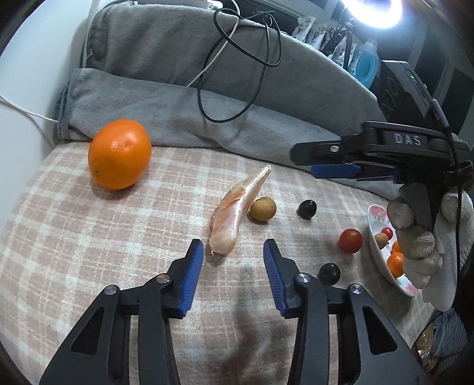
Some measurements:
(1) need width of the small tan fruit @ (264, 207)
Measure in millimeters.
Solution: The small tan fruit @ (264, 207): about 27 mm.
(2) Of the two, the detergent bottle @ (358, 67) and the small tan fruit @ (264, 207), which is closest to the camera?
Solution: Going with the small tan fruit.
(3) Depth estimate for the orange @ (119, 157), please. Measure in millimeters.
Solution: It's about 125 mm away.
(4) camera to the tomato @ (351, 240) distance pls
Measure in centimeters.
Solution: It's 18.3 cm away.
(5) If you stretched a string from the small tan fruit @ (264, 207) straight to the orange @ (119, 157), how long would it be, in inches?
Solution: About 5.5 in apart.
